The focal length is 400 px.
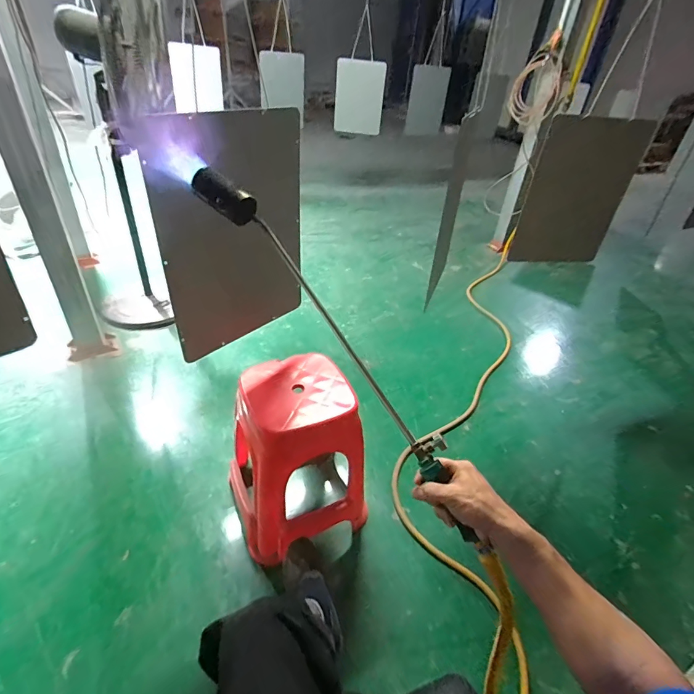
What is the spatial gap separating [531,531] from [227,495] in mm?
1052

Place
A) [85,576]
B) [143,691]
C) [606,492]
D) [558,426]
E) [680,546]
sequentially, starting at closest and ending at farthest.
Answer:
[143,691]
[85,576]
[680,546]
[606,492]
[558,426]

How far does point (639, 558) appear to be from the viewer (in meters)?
1.198

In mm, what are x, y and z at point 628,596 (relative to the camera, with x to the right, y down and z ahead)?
(782, 695, 1122)

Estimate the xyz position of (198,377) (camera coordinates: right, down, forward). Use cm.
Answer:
(-64.1, 13.1, 173.8)

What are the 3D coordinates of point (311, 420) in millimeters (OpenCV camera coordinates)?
(-86, 178, 983)

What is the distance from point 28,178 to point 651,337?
274.2cm

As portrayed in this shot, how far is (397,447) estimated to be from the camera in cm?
151.0

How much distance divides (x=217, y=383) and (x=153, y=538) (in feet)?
2.231

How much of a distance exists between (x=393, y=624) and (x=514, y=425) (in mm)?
858

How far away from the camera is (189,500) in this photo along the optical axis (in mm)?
1265

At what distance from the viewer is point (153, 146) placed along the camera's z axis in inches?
26.37

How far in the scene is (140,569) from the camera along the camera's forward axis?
109.5 centimetres

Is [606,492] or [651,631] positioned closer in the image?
[651,631]

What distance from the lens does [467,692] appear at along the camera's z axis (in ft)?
1.974

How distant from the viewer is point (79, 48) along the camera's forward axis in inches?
58.26

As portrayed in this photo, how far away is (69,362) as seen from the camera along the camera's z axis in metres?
1.737

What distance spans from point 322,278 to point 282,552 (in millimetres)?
1784

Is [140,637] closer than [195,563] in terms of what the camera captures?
Yes

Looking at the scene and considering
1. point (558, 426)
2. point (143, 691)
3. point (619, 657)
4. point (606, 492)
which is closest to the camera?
point (619, 657)

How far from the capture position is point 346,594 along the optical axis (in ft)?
3.365

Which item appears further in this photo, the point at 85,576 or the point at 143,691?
the point at 85,576

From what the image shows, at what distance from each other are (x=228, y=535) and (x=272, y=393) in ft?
1.542
